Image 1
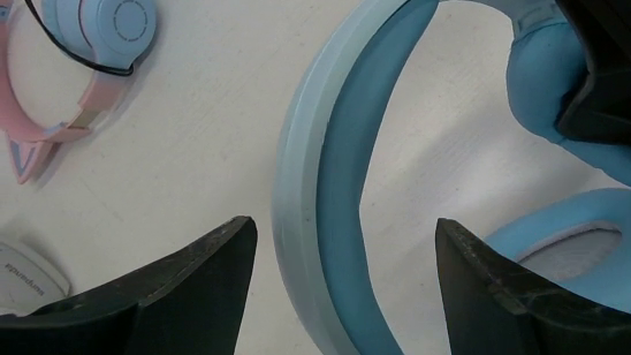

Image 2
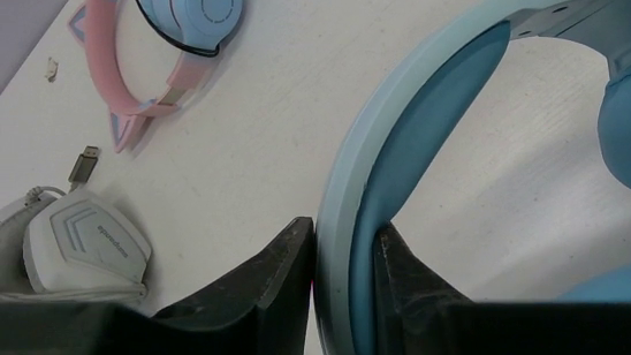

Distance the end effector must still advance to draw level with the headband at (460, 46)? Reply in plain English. Along where the gripper points, the separation between its tips and the headband at (460, 46) is 0.02 meters.
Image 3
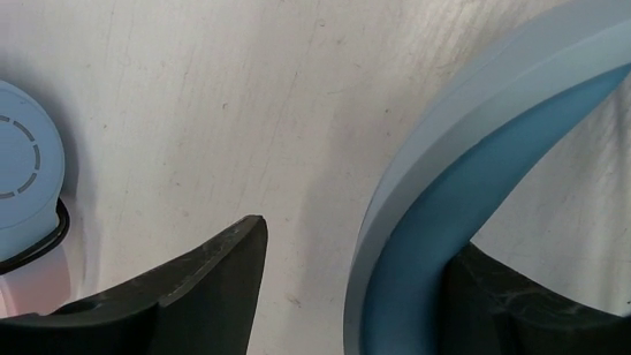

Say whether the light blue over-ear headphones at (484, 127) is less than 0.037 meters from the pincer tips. no
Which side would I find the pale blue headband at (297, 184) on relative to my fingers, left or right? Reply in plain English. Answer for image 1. Horizontally, the pale blue headband at (297, 184) is offset from the gripper to the left.
